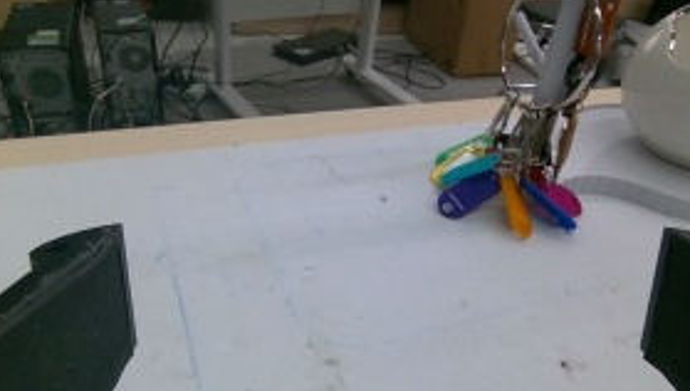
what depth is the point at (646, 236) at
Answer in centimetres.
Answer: 36 centimeters
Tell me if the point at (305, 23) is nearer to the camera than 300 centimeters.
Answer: yes
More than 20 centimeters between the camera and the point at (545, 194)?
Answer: yes
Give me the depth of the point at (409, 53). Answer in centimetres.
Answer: 256 centimeters
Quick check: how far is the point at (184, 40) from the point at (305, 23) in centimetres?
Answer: 55 centimeters
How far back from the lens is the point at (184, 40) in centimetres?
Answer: 241 centimeters
